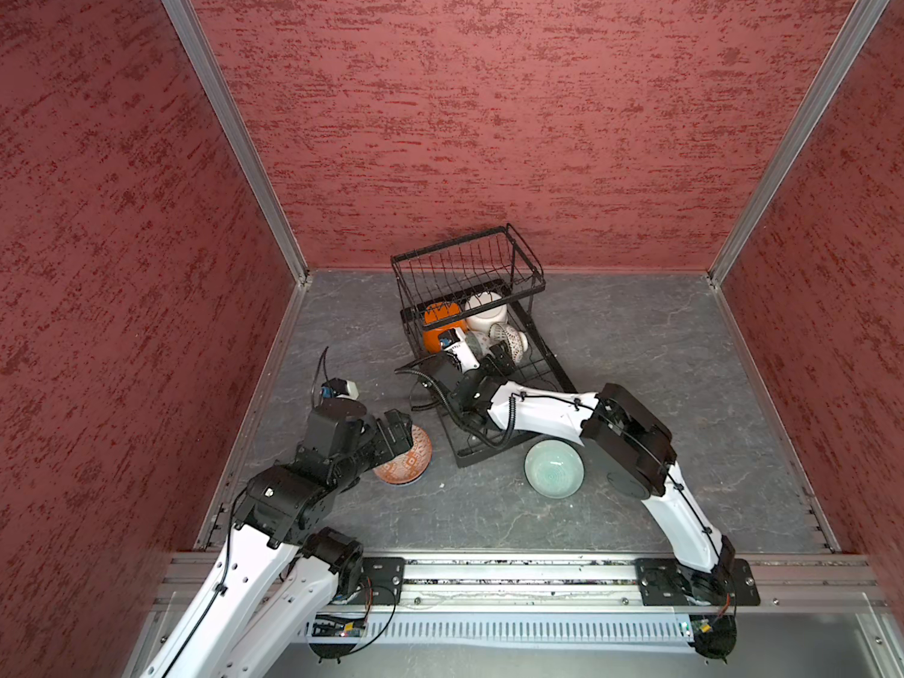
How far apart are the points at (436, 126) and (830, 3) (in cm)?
75.4
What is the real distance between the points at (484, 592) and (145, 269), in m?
0.776
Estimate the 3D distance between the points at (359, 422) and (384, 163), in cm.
67.0
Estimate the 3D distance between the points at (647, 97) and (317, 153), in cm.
72.1
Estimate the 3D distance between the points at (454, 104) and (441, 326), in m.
0.462
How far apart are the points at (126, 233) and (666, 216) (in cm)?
112.2
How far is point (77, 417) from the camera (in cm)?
59.5
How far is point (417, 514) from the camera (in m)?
0.825
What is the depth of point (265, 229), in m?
1.100
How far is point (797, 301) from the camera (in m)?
0.960
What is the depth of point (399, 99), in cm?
89.3
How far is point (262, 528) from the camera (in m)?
0.468
